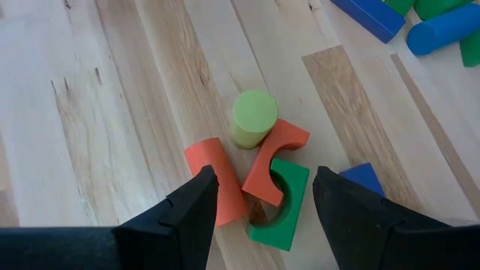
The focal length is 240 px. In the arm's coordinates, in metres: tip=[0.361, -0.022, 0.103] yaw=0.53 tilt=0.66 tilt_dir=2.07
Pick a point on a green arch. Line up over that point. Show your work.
Green arch: at (289, 206)
Going straight down, the gripper lands at: (254, 192)
Gap right in the image ≈ 0.024 m
Gap up in the image ≈ -0.010 m
Image right, in the arm's axes = (cos(yaw), sin(yaw)) = (cos(0.53), sin(0.53)) = (0.863, 0.506)
Image up, in the arm's axes = (-sin(yaw), cos(yaw)) = (-0.506, 0.863)
Move = gap right * image right + gap up * image up = 0.024 * (0.863, 0.506) + (-0.010) * (-0.506, 0.863) = (0.026, 0.004) m
Target = tip + move = (0.361, -0.022) + (0.026, 0.004) = (0.387, -0.018) m
Distance to move = sqrt(0.026^2 + 0.004^2) = 0.026 m
Lined up to begin with (within 0.02 m)? 0.026 >= 0.02, so no
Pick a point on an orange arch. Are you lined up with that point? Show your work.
Orange arch: at (279, 150)
Going straight down, the gripper lands at: (254, 192)
Gap right in the image ≈ 0.020 m
Gap up in the image ≈ 0.032 m
Image right, in the arm's axes = (cos(yaw), sin(yaw)) = (cos(0.53), sin(0.53)) = (0.863, 0.506)
Image up, in the arm's axes = (-sin(yaw), cos(yaw)) = (-0.506, 0.863)
Move = gap right * image right + gap up * image up = 0.020 * (0.863, 0.506) + 0.032 * (-0.506, 0.863) = (0.001, 0.038) m
Target = tip + move = (0.361, -0.022) + (0.001, 0.038) = (0.362, 0.016) m
Distance to move = sqrt(0.001^2 + 0.038^2) = 0.038 m
Lined up (within 0.02 m)? 0.038 >= 0.02, so no
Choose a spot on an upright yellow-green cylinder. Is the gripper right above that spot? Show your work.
Upright yellow-green cylinder: at (251, 116)
Going straight down, the gripper lands at: (254, 192)
Gap right in the image ≈ -0.004 m
Gap up in the image ≈ 0.044 m
Image right, in the arm's axes = (cos(yaw), sin(yaw)) = (cos(0.53), sin(0.53)) = (0.863, 0.506)
Image up, in the arm's axes = (-sin(yaw), cos(yaw)) = (-0.506, 0.863)
Move = gap right * image right + gap up * image up = -0.004 * (0.863, 0.506) + 0.044 * (-0.506, 0.863) = (-0.026, 0.036) m
Target = tip + move = (0.361, -0.022) + (-0.026, 0.036) = (0.335, 0.014) m
Distance to move = sqrt((-0.026)^2 + 0.036^2) = 0.044 m
Lined up (within 0.02 m)? 0.044 >= 0.02, so no
